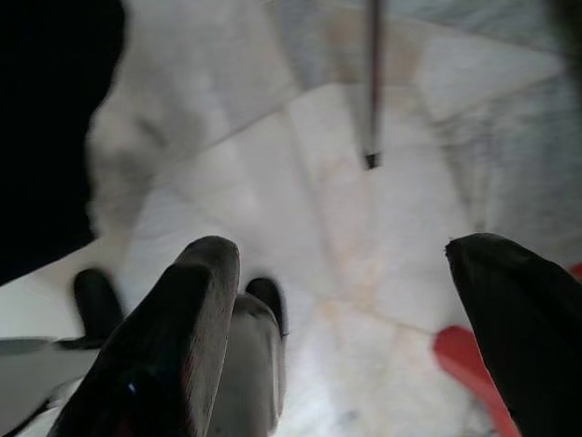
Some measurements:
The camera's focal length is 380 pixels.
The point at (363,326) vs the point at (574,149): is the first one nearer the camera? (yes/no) Yes.
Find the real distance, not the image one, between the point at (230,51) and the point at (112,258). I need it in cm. 38.6 cm.
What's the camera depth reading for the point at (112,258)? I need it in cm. 61.6 cm.
